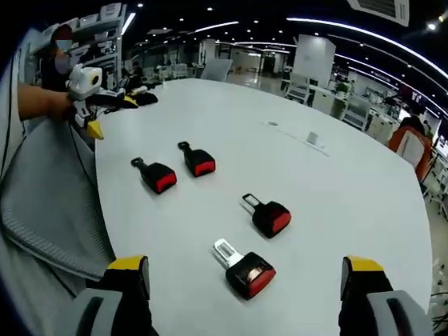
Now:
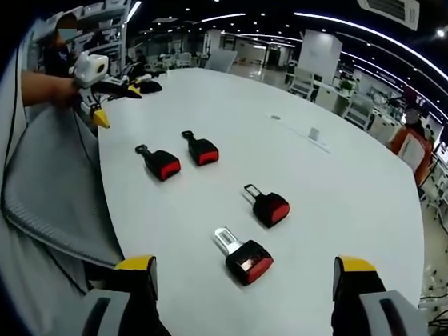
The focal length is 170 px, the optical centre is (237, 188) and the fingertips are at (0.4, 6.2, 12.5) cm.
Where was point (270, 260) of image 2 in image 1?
[272, 272]
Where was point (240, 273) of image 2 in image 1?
[241, 287]
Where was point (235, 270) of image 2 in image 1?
[236, 284]
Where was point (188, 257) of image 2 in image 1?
[186, 271]
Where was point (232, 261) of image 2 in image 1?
[232, 274]
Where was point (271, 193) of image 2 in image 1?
[271, 201]
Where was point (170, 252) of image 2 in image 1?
[168, 266]
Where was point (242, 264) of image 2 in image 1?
[243, 277]
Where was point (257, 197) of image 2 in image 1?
[256, 206]
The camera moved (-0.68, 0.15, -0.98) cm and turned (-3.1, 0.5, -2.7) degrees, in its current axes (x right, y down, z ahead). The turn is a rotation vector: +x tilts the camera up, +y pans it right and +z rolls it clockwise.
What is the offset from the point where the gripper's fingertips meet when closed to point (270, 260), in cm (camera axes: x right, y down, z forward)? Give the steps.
Match in image 1: (272, 272)
Lens distortion: too large to triangulate
Estimated depth ≈ 21.6 cm
Right of the camera ≈ 4.6 cm
Down from the camera ≈ 9.8 cm
Offset = (right, down, depth) - fingertips = (4.6, 9.8, 21.6) - (0.4, 6.2, 12.5) = (4.2, 3.6, 9.1) cm
Between the fingers? no
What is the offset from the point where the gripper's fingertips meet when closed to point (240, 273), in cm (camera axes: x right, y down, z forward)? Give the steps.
Match in image 1: (241, 287)
Lens distortion: too large to triangulate
Estimated depth ≈ 19.9 cm
Right of the camera ≈ 0.5 cm
Down from the camera ≈ 10.9 cm
Offset = (right, down, depth) - fingertips = (0.5, 10.9, 19.9) - (0.4, 6.2, 12.5) = (0.1, 4.7, 7.4) cm
Between the fingers? no
